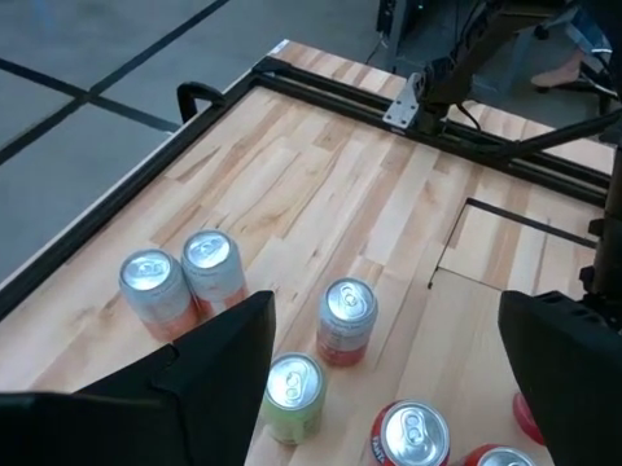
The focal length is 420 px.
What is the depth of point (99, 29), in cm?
245.8
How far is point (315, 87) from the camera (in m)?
0.890
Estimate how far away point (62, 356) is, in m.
0.493
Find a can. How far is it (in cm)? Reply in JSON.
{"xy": [152, 277], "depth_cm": 44.1}
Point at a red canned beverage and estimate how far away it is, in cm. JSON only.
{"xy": [347, 316], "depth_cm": 44.5}
